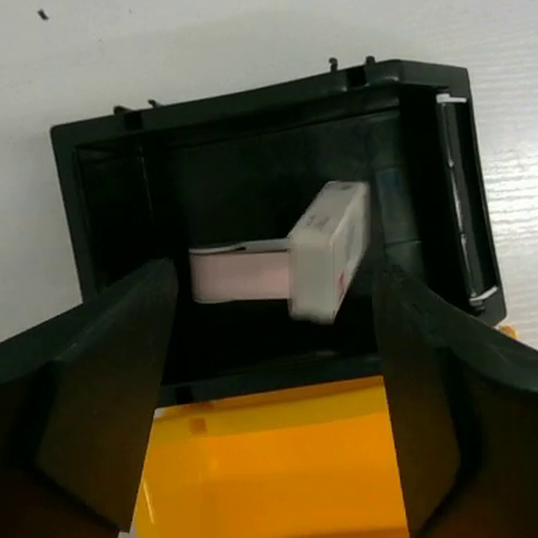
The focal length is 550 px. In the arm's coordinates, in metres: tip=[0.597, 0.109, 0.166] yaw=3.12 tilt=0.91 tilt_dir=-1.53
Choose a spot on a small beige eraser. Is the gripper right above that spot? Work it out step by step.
Small beige eraser: at (331, 248)
Where the gripper would land: (290, 257)
Gap right in the image ≈ 0.016 m
Gap up in the image ≈ 0.004 m
Image right, in the arm's axes = (cos(yaw), sin(yaw)) = (cos(3.12), sin(3.12)) = (-1.000, 0.022)
Image up, in the arm's axes = (-sin(yaw), cos(yaw)) = (-0.022, -1.000)
Move = gap right * image right + gap up * image up = 0.016 * (-1.000, 0.022) + 0.004 * (-0.022, -1.000) = (-0.016, -0.004) m
Target = tip + move = (0.597, 0.109) + (-0.016, -0.004) = (0.581, 0.105) m
Length of the move = sqrt((-0.016)^2 + (-0.004)^2) = 0.016 m
Lined up (within 0.02 m)? 0.016 < 0.02, so yes
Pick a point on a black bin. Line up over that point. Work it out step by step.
Black bin: at (106, 197)
Where the gripper would land: (290, 257)
Gap right in the image ≈ -0.081 m
Gap up in the image ≈ 0.025 m
Image right, in the arm's axes = (cos(yaw), sin(yaw)) = (cos(3.12), sin(3.12)) = (-1.000, 0.022)
Image up, in the arm's axes = (-sin(yaw), cos(yaw)) = (-0.022, -1.000)
Move = gap right * image right + gap up * image up = -0.081 * (-1.000, 0.022) + 0.025 * (-0.022, -1.000) = (0.080, -0.027) m
Target = tip + move = (0.597, 0.109) + (0.080, -0.027) = (0.677, 0.082) m
Length of the move = sqrt(0.080^2 + (-0.027)^2) = 0.084 m
Lined up already (within 0.02 m)? 0.084 >= 0.02, so no
